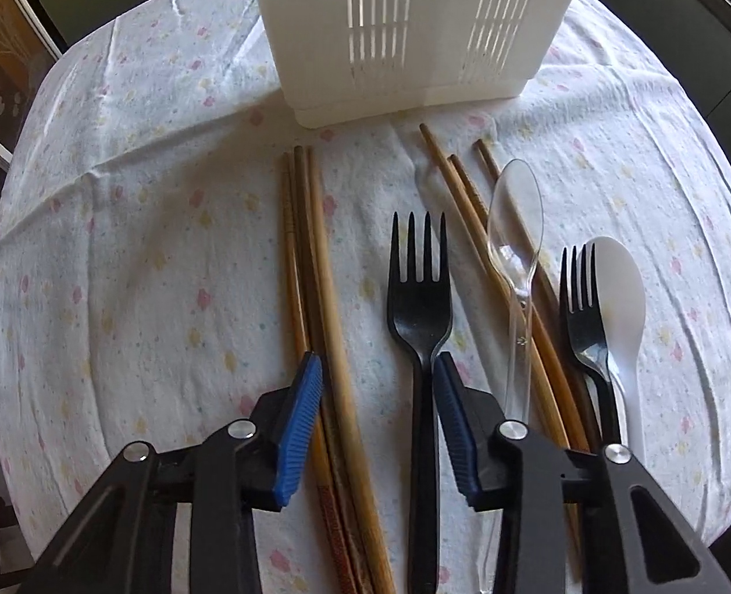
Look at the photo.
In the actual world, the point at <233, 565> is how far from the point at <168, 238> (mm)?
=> Best guess: 149 millimeters.
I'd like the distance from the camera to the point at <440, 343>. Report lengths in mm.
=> 135 millimeters, roughly.
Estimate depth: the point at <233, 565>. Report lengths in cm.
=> Around 4.4 centimeters.
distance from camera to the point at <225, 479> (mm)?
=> It's roughly 64 millimeters from the lens.
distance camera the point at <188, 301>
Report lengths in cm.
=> Roughly 14.5 centimeters from the viewpoint.
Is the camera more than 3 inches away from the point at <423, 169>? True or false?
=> true
